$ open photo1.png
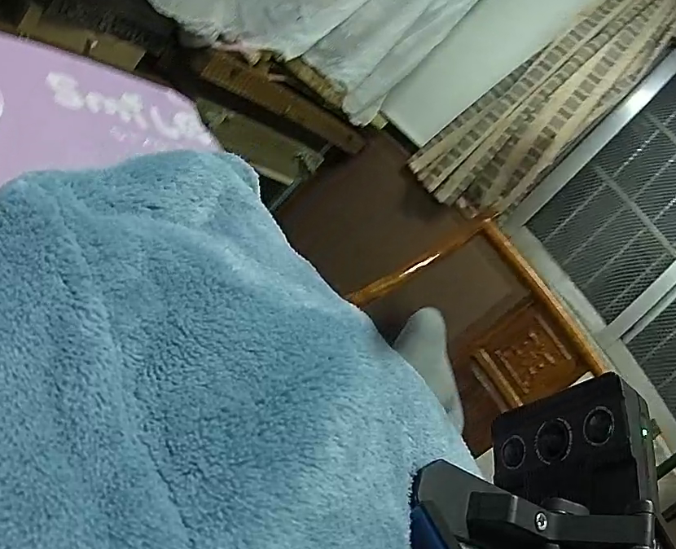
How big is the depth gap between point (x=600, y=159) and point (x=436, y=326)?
2.8 feet.
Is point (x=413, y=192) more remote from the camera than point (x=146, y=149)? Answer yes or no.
Yes.
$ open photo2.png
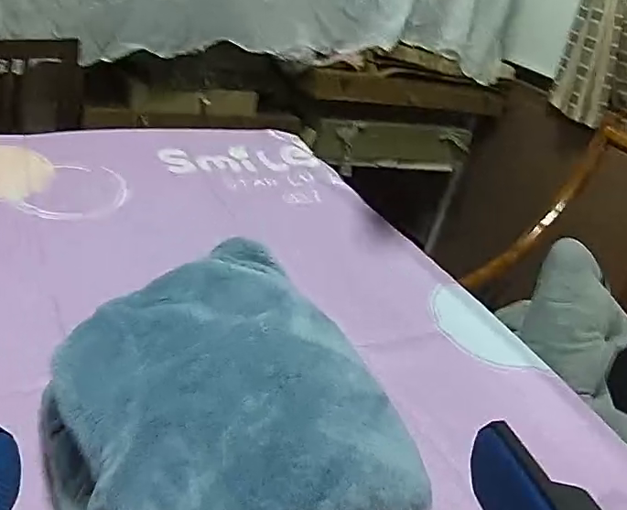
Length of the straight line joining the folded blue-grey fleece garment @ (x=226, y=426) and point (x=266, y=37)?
4.1 feet.
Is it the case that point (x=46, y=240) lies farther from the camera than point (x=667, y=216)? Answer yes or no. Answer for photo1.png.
No.
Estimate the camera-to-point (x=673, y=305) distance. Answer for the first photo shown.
4.7 feet.
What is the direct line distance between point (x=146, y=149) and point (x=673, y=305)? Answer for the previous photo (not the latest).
5.3 feet.
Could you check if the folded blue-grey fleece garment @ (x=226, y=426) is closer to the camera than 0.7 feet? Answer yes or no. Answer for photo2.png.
No.
